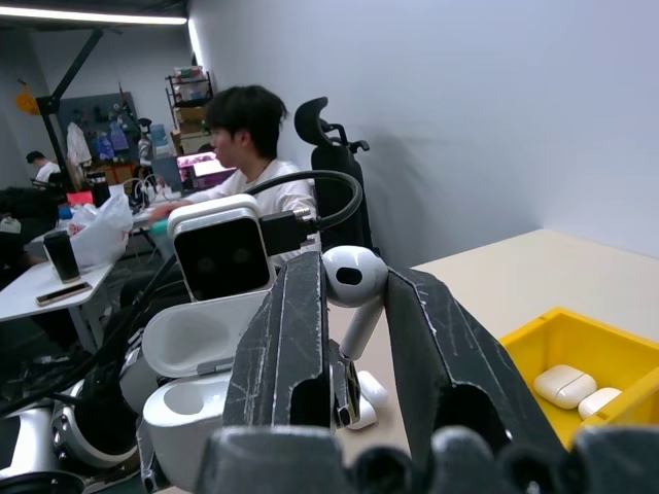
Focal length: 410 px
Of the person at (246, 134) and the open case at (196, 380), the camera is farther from the person.
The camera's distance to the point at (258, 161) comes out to 112.2 centimetres.
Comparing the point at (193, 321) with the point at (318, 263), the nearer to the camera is the point at (318, 263).
